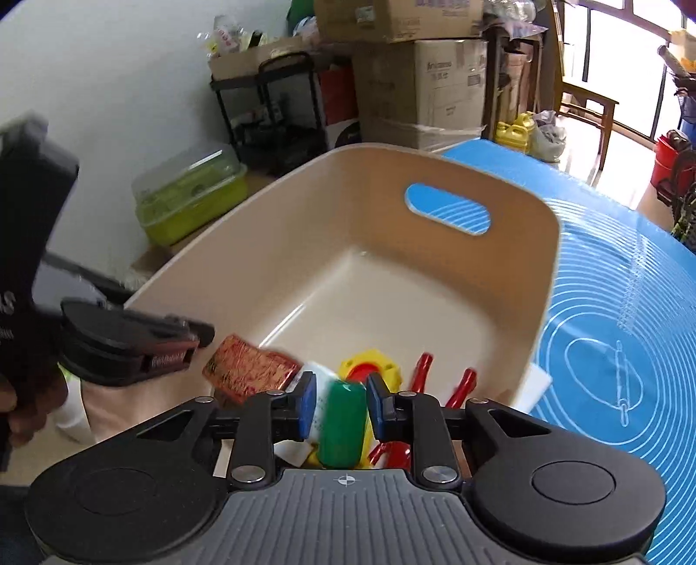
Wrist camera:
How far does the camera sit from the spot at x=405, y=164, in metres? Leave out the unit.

0.258

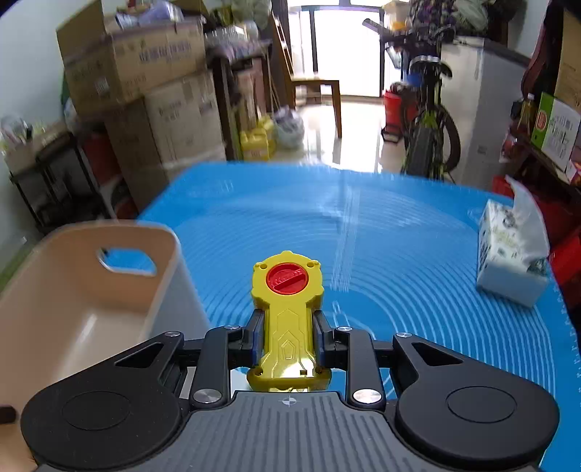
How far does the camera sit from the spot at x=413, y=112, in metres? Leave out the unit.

1.263

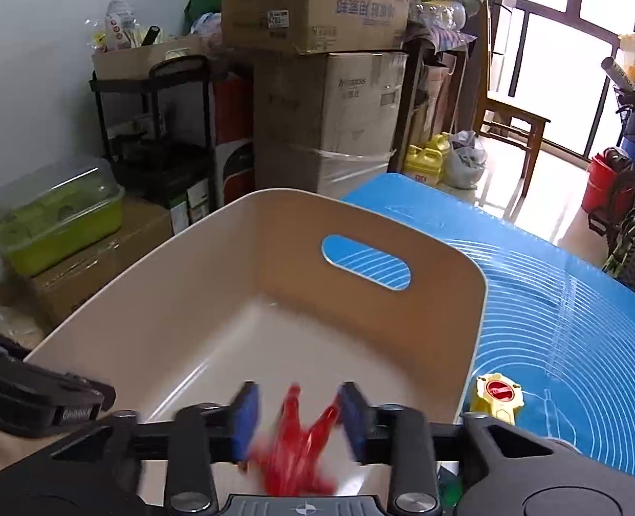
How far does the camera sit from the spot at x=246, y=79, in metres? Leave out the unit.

0.959

